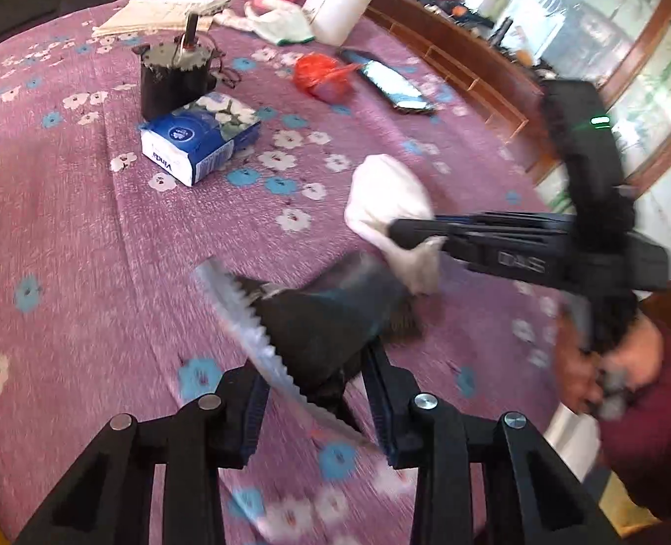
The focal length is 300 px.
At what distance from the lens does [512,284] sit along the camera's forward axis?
0.796 ft

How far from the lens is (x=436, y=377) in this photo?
0.569 feet

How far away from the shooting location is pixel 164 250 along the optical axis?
5.91 inches

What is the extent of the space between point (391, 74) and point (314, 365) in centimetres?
42.8

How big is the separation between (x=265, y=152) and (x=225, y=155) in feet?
0.121

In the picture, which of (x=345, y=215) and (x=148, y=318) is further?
(x=345, y=215)

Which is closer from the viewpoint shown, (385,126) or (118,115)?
(118,115)

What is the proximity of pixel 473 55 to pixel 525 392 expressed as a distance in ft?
3.280

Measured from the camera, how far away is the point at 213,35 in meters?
0.291

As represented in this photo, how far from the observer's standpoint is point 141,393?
113mm

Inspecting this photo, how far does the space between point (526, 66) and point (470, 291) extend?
99.7 cm

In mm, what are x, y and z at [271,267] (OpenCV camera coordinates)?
(-36, -3, 170)

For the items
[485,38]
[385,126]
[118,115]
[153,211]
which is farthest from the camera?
[485,38]

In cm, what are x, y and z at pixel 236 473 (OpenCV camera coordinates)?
(-4.4, 9.3, 11.2)

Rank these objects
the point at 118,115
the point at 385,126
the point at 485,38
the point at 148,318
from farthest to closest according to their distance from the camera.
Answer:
the point at 485,38 → the point at 385,126 → the point at 118,115 → the point at 148,318

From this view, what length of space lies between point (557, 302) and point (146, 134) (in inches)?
15.78

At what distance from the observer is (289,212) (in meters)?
0.193

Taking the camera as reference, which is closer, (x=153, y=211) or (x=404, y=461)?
(x=404, y=461)

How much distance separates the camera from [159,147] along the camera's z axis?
15.9cm

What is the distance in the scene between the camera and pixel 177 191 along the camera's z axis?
170 mm

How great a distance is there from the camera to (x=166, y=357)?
0.413ft

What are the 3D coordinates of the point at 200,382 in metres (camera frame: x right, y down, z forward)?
(-0.063, 0.053, 0.127)

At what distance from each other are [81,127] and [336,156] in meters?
0.225
